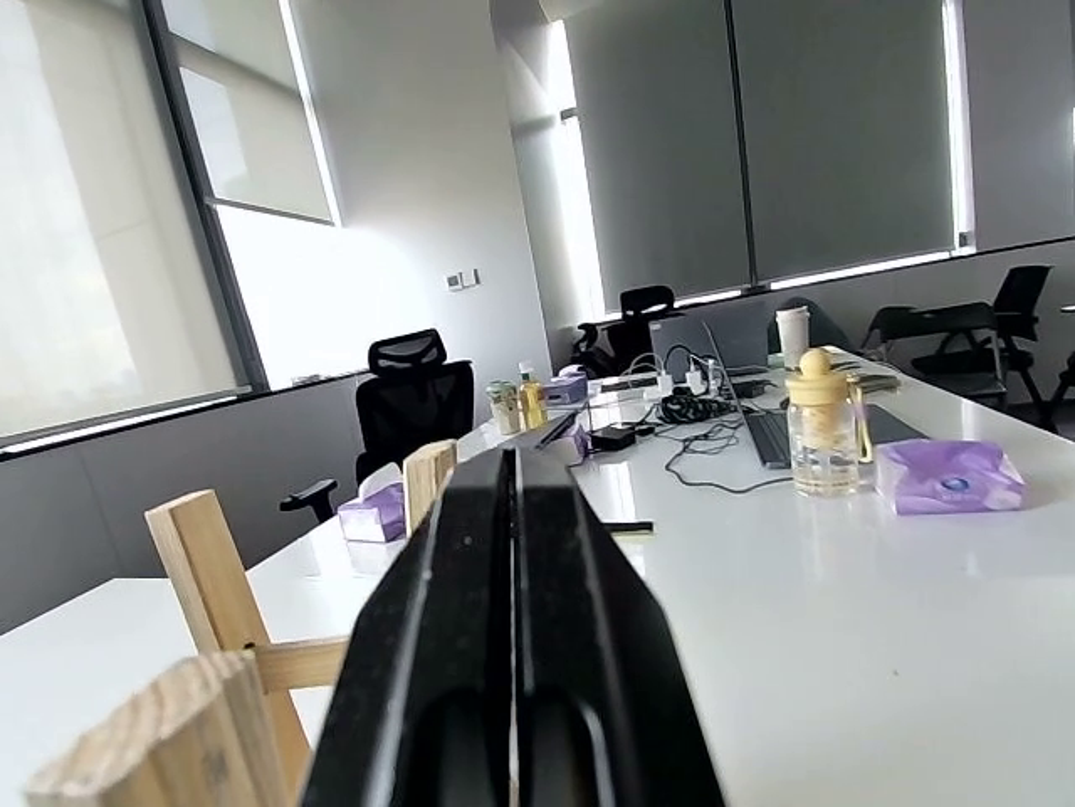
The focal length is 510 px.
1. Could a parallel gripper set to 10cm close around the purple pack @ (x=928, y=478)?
Yes.
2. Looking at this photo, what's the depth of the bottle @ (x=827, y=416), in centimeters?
65cm.
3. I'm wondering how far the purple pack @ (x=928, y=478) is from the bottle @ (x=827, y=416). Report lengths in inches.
5in.
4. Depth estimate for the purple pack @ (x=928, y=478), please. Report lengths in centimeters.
58cm.
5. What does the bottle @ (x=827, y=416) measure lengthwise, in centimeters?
19cm.
